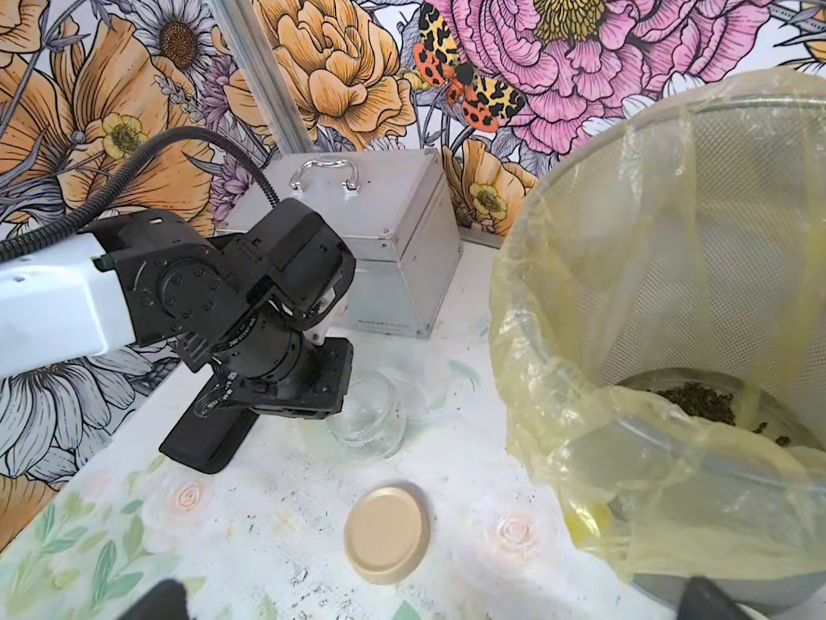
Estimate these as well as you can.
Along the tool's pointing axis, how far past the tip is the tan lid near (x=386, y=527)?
28.5cm
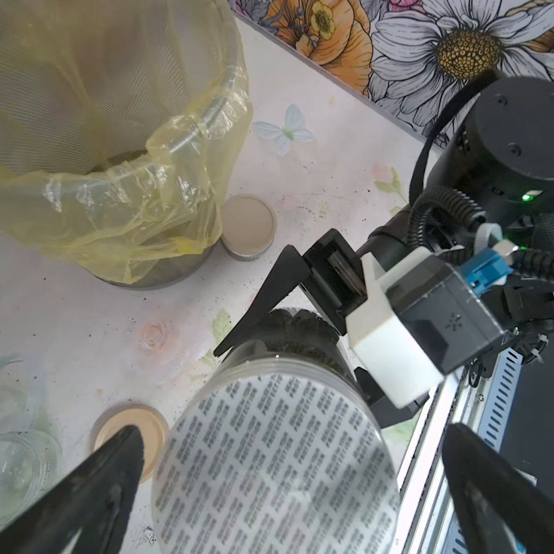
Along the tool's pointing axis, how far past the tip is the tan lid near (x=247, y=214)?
34.8cm
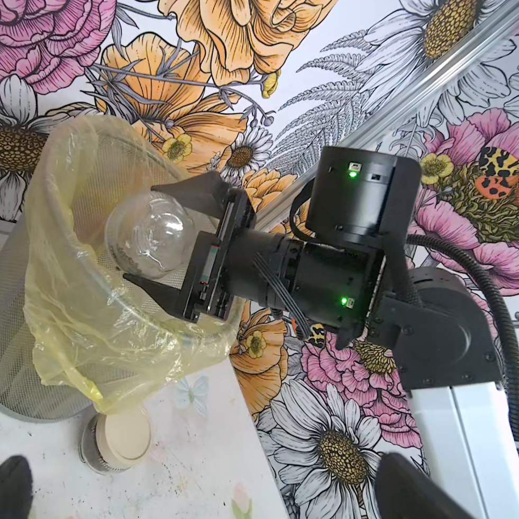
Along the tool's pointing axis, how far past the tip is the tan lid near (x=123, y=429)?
26.1cm
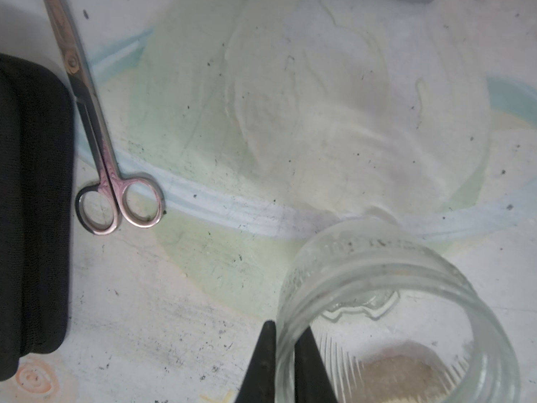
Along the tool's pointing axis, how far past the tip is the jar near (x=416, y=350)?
3.6cm
